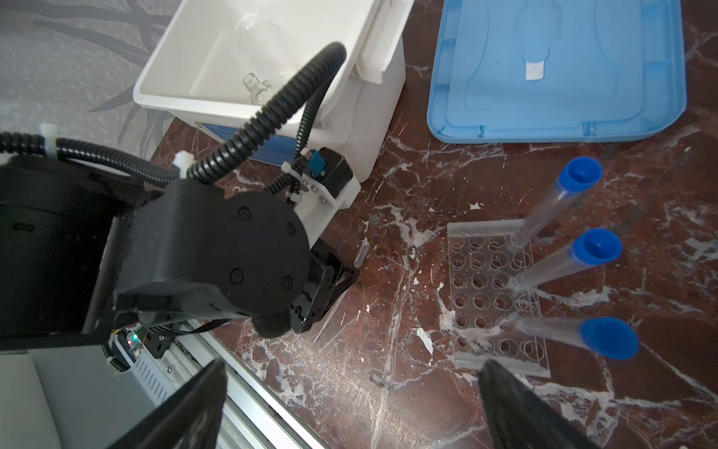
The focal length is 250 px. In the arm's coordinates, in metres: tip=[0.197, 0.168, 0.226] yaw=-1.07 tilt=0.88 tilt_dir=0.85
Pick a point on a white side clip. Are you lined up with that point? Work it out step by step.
White side clip: at (180, 161)
Spot straight below the gripper: (420, 339)
Gap right in the picture ≈ -0.065 m
Gap up in the picture ≈ 0.080 m
Picture right, in the arm's axes = (cos(yaw), sin(yaw)) = (cos(-1.07), sin(-1.07)) = (0.480, -0.877)
Picture up, in the arm's axes = (-sin(yaw), cos(yaw)) = (0.877, 0.480)
Move = gap right × picture right + gap up × picture up = -0.065 × (0.480, -0.877) + 0.080 × (0.877, 0.480) = (0.039, 0.095) m
New position = tip + move = (0.197, 0.168) + (0.039, 0.095) = (0.236, 0.263) m
Length of the move = √(0.039² + 0.095²) = 0.103 m
Lined up (within 0.02 m)? 0.103 ≥ 0.02, so no
